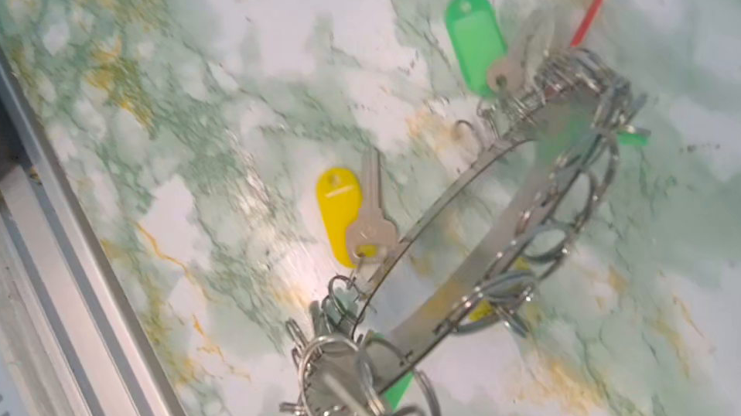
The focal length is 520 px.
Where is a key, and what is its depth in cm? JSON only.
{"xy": [371, 234], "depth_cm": 25.3}
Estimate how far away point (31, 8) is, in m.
0.324
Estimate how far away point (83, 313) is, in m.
0.306
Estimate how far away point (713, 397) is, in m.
0.213
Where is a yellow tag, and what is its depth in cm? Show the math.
Position in the image: (340, 196)
Edges: (339, 168), (339, 261)
Apparent size = 261 − 168 = 93 px
Actual size ≈ 4.4 cm
Distance = focal length × actual size / apparent size = 520 × 4.4 / 93 = 24.6 cm
